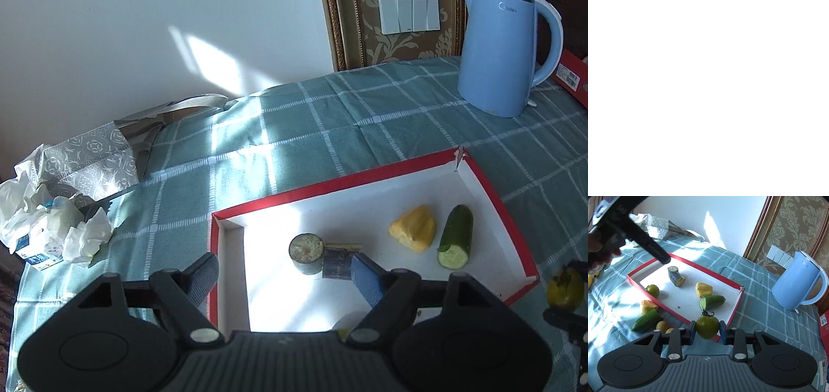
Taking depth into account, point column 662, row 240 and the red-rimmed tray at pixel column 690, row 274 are 0.342 metres apart.
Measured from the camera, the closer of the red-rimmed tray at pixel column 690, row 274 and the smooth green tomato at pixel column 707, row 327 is the smooth green tomato.
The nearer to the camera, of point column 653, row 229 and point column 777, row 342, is point column 777, row 342.
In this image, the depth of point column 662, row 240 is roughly 0.530 metres.
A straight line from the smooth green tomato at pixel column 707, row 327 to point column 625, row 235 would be 0.153 metres long.
